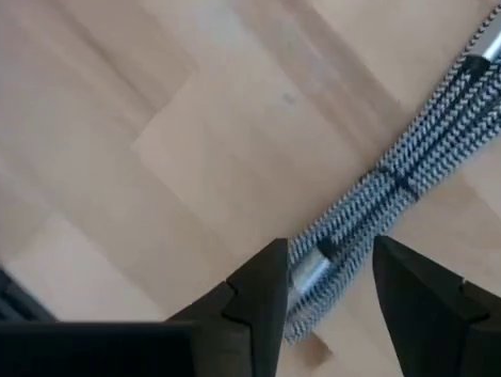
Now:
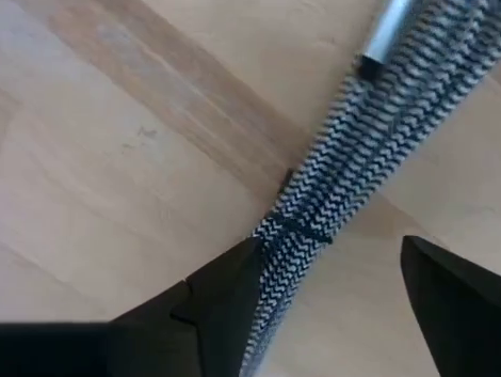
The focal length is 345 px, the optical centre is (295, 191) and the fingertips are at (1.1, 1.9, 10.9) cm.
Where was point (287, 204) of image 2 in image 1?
[385, 164]
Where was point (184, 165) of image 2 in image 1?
[311, 126]
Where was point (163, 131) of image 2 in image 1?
[300, 100]
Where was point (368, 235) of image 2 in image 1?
[442, 203]
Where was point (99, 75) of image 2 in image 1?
[263, 51]
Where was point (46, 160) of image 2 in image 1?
[205, 111]
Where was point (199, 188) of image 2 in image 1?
[317, 145]
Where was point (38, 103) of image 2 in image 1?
[212, 67]
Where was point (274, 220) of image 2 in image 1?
[378, 170]
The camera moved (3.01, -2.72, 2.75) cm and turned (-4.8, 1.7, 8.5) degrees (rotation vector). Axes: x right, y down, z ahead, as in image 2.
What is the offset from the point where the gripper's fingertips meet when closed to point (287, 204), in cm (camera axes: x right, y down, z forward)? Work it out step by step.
Same point in image 1: (385, 164)
Lens distortion: small
Corrected for the turn = (385, 164) rotated by (4.8, -1.7, -8.5) degrees = (368, 123)
Disparity in x = 368 − 287 = 81 px
Pixels from centre = 368 − 295 = 73 px
Depth = (focal length × move right − pixels from centre × move ahead) / disparity = (345 × 3.01 − 73 × 2.75) / 81 = (1038.45 − 200.75) / 81 = 837.7 / 81 = 10.3 cm
Right of the camera = (x − centre x) × depth / focal length = (287 − 295) × 10.3 / 345 = -0.2 cm
Down from the camera = (y − centre y) × depth / focal length = (204 − 191) × 10.3 / 345 = 0.4 cm
From the fingertips = (right, down, depth) − fingertips = (-0.2, 0.4, 10.3) − (1.1, 1.9, 10.9) = (-1.3, -1.5, -0.6) cm
Between the fingers? maybe
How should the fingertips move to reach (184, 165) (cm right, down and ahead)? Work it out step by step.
Same point in image 1: (311, 126)
Lens distortion: small
Corrected for the turn = (311, 126) rotated by (4.8, -1.7, -8.5) degrees = (289, 95)
Disparity in x = 289 − 184 = 105 px
Pixels from centre = 289 − 295 = -6 px
Depth = (focal length × move right − pixels from centre × move ahead) / disparity = (345 × 3.01 − (-6) × 2.75) / 105 = (1038.45 − (-16.5)) / 105 = 1054.95 / 105 = 10.0 cm
Right of the camera = (x − centre x) × depth / focal length = (184 − 295) × 10.0 / 345 = -3.2 cm
Down from the camera = (y − centre y) × depth / focal length = (165 − 191) × 10.0 / 345 = -0.8 cm
From the fingertips = (right, down, depth) − fingertips = (-3.2, -0.8, 10.0) − (1.1, 1.9, 10.9) = (-4.3, -2.7, -0.9) cm
Between the fingers? no
